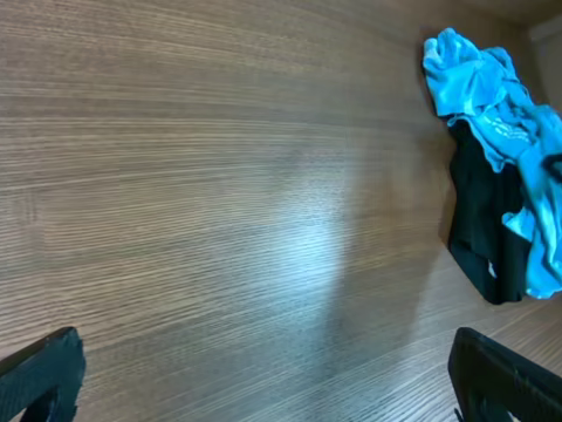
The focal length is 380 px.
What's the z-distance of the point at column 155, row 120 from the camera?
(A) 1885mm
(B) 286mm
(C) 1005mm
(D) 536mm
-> (B) 286mm
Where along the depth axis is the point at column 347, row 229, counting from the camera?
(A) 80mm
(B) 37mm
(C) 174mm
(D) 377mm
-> (D) 377mm
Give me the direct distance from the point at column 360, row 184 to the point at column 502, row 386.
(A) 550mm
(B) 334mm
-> (B) 334mm
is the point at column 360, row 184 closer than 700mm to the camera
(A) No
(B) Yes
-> (B) Yes
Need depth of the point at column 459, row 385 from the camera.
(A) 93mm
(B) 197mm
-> (A) 93mm
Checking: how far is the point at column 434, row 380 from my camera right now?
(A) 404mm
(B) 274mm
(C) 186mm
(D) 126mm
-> (A) 404mm
